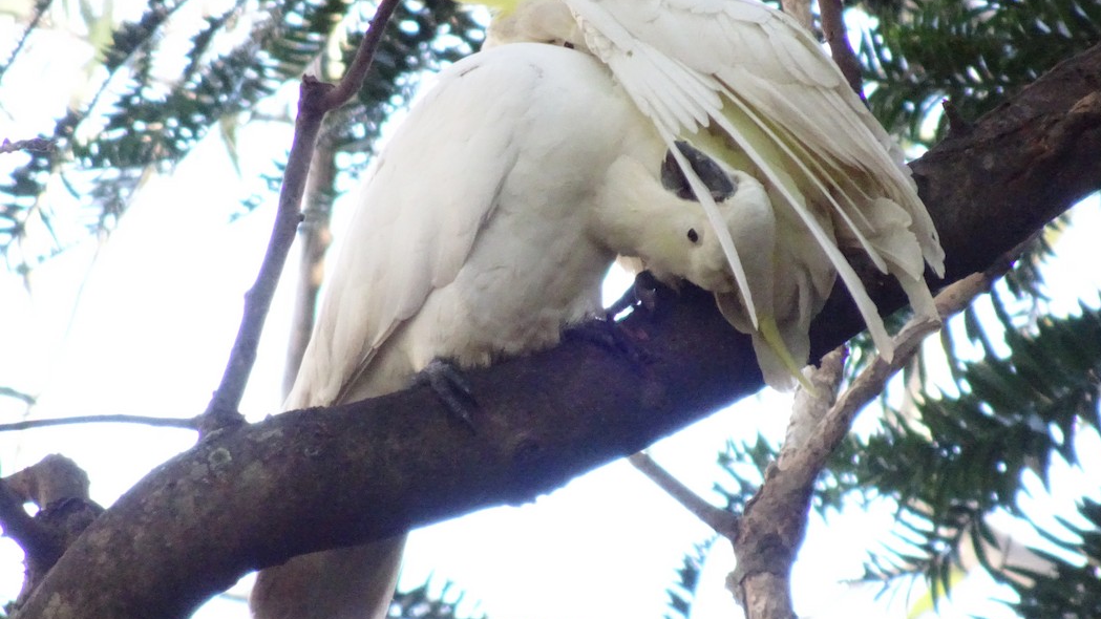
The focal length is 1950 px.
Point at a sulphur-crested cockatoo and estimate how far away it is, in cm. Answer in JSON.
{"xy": [492, 265], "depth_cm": 108.5}
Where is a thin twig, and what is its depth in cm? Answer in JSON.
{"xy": [345, 90], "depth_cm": 96.5}
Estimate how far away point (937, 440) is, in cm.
115.5
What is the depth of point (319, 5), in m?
1.221
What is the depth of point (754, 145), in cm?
105.9
